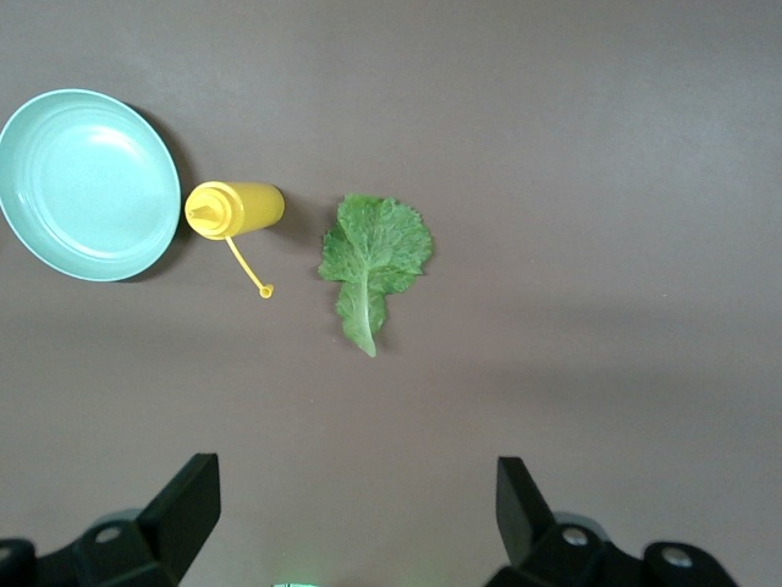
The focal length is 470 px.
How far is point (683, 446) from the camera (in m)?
0.574
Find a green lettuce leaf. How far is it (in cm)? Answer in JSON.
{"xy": [379, 243], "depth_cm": 50.9}
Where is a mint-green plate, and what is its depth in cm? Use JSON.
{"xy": [91, 201], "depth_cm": 52.0}
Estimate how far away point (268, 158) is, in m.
0.509
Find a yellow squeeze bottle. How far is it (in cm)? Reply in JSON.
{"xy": [224, 210], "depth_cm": 37.3}
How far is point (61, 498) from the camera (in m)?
0.620
